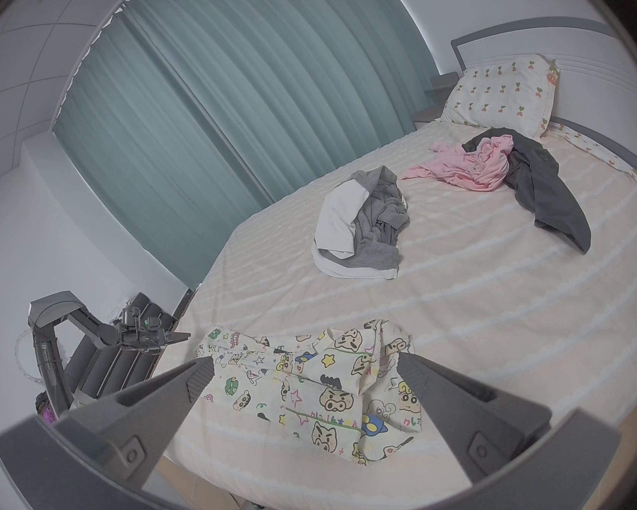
the spot at (x=377, y=155) depth value	1.05 meters
depth of the spot at (x=231, y=148)	1.34 meters
the spot at (x=184, y=279) distance to camera	2.12 meters
sensor-to-spot at (x=450, y=118) distance	0.84 meters
farthest of the spot at (x=181, y=256) and the spot at (x=409, y=343)	The spot at (x=181, y=256)
the spot at (x=271, y=419) depth (from camera)	0.27 meters
